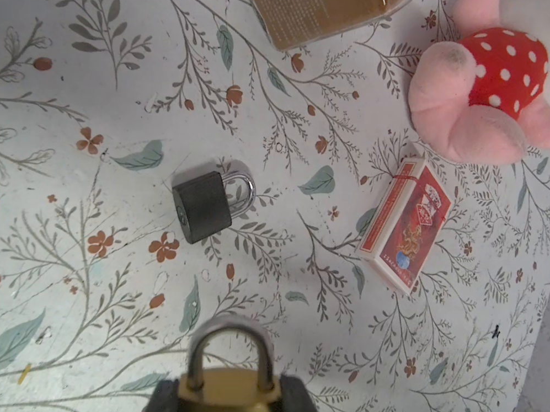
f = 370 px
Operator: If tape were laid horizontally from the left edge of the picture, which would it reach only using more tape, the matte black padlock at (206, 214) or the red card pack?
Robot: the red card pack
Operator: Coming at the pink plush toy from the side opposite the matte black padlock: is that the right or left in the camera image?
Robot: right
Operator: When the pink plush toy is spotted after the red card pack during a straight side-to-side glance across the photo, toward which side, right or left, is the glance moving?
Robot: right
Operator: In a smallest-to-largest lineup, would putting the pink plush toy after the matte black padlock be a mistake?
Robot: no
